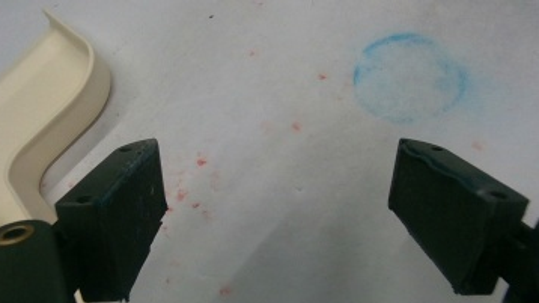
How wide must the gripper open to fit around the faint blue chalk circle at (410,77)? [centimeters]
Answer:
4.3 cm
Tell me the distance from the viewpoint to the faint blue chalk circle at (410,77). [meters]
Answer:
0.141 m
